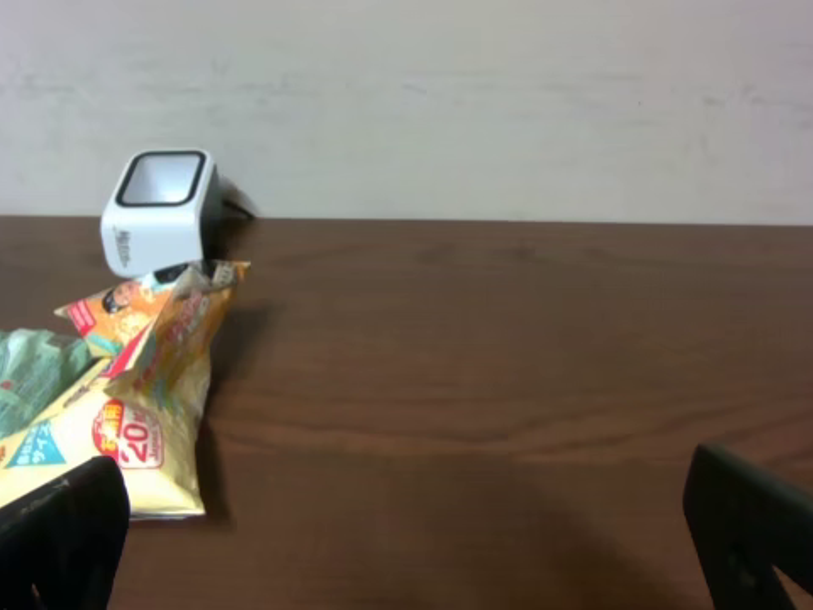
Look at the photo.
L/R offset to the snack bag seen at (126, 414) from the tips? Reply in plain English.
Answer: For the fingers to line up with the snack bag seen at (126, 414), the hand should shift 130 millimetres left.
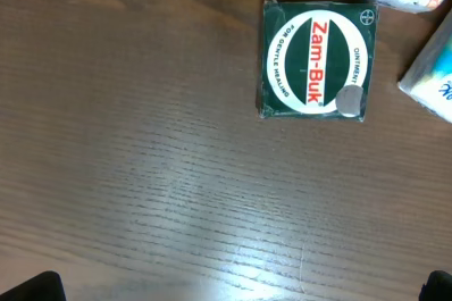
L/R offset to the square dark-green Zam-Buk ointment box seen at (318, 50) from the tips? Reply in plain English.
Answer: For the fingers to line up with the square dark-green Zam-Buk ointment box seen at (318, 50), the hand should shift 44 millimetres right.
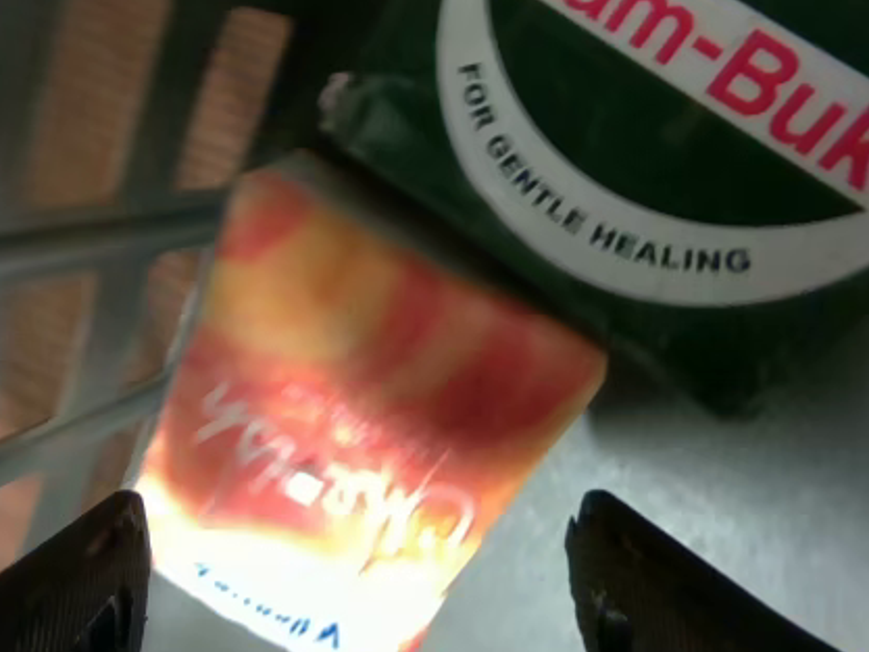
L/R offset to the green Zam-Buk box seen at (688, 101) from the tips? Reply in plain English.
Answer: For the fingers to line up with the green Zam-Buk box seen at (688, 101), the hand should shift 35 millimetres right.
